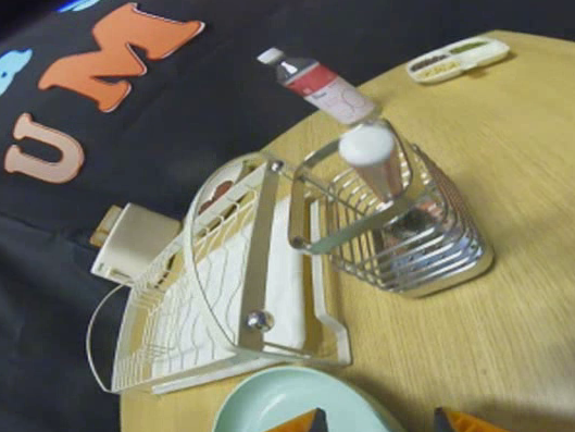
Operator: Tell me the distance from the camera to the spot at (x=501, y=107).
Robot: 28.0 centimetres
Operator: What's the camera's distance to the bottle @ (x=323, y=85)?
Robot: 42.0 centimetres
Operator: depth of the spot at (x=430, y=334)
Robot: 20.3 centimetres
